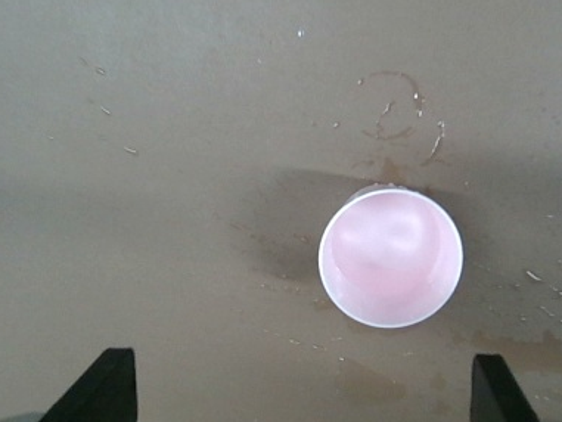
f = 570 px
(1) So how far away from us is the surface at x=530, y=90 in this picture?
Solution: 35.5 cm
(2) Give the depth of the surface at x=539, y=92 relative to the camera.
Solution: 35.5 cm
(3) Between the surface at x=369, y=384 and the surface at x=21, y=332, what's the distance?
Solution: 24.7 cm
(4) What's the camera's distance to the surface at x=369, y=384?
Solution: 40.9 cm
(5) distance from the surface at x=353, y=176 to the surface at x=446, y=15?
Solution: 12.1 cm
